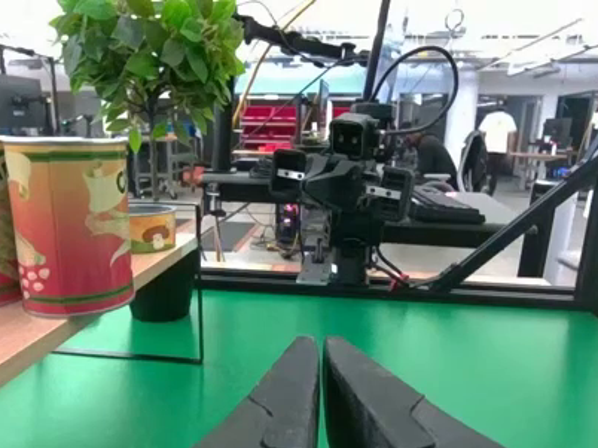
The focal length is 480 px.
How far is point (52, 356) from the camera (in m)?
0.553
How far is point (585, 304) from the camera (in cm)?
71.3
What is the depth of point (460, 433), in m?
0.063
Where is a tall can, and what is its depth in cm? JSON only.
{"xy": [66, 170], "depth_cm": 25.4}
